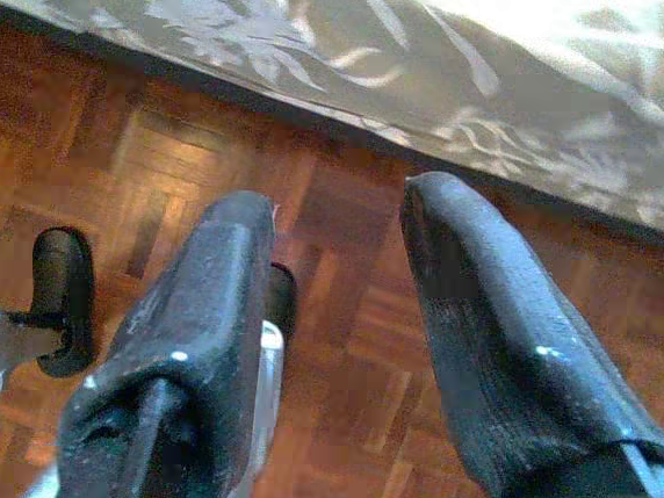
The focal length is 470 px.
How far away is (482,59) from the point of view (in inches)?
11.24

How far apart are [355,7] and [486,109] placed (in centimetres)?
13.1

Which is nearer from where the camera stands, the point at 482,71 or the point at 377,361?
the point at 482,71

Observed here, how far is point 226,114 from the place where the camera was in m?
0.648

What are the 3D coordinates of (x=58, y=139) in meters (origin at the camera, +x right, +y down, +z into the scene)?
(-0.384, -0.153, 0.647)

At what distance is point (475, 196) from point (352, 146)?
1.934 feet

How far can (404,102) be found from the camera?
36.5 centimetres

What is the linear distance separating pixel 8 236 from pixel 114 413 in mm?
734

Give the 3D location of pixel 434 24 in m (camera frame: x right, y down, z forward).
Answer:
(0.059, -0.130, 0.266)

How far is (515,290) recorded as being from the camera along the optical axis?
0.061 m

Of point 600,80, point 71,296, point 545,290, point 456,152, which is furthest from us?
point 71,296

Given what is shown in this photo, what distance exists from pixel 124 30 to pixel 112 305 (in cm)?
39.6

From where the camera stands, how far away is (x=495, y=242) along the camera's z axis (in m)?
0.067

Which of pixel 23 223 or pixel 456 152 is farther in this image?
pixel 23 223

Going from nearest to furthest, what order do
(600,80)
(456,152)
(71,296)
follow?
1. (600,80)
2. (456,152)
3. (71,296)

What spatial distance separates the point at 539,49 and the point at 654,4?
55 mm

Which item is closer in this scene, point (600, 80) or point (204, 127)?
point (600, 80)

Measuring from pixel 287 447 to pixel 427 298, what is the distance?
2.207 ft

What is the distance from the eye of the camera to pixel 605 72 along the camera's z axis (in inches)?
10.53

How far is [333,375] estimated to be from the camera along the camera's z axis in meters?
0.686

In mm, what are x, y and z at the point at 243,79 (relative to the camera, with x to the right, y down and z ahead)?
(-82, -157, 427)

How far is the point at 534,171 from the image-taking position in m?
0.430

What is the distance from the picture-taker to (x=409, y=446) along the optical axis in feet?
2.290
